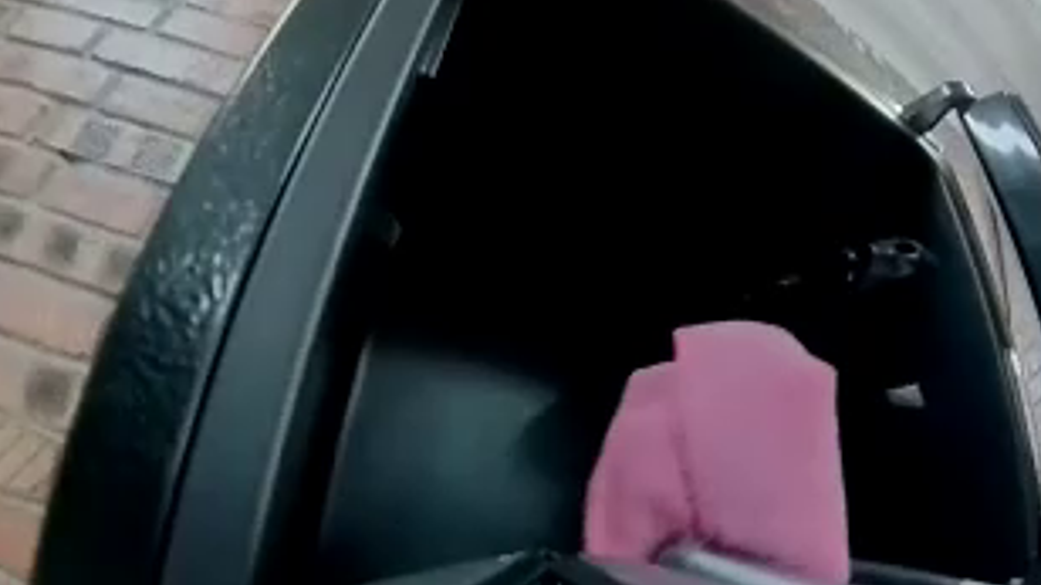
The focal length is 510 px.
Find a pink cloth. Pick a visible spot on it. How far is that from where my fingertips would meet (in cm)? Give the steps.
Where the fingertips would meet: at (586, 544), depth ~ 11.0 cm
Pink cloth: at (721, 458), depth ~ 13.5 cm
Ahead = object depth - fingertip depth = 13.5 - 11.0 = 2.5 cm
Right of the fingertips ~ 3.9 cm
Down from the fingertips ~ -1.2 cm
Distance = sqrt(ahead**2 + right**2 + down**2) = sqrt(2.5**2 + 3.9**2 + (-1.2)**2) = 4.8 cm
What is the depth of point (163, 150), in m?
0.421
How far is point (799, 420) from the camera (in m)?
0.135
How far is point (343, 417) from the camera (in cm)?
35.7
